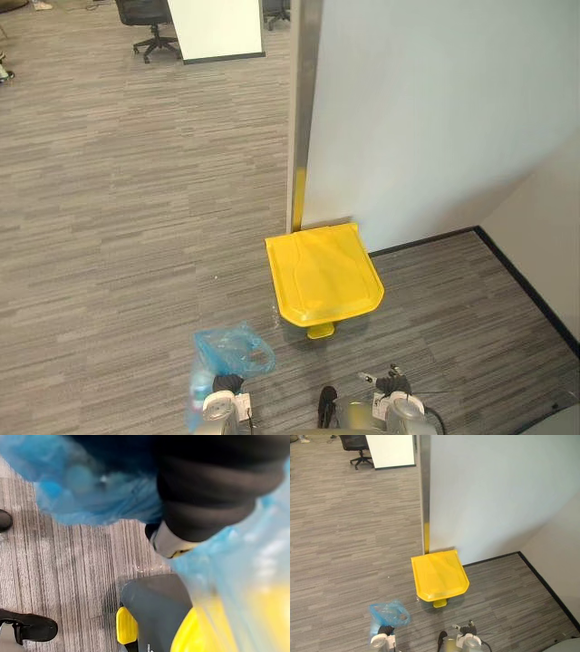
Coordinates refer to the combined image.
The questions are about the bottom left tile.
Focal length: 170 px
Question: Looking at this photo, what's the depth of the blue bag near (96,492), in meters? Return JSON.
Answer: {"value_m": 0.084}

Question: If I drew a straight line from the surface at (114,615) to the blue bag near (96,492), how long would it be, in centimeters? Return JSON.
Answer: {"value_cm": 64.2}

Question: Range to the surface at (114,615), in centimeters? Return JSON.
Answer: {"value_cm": 65.0}

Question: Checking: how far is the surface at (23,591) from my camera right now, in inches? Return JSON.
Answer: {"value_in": 21.1}

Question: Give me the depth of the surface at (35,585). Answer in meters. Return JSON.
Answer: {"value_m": 0.548}

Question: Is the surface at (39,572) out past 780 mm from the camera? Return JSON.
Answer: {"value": false}

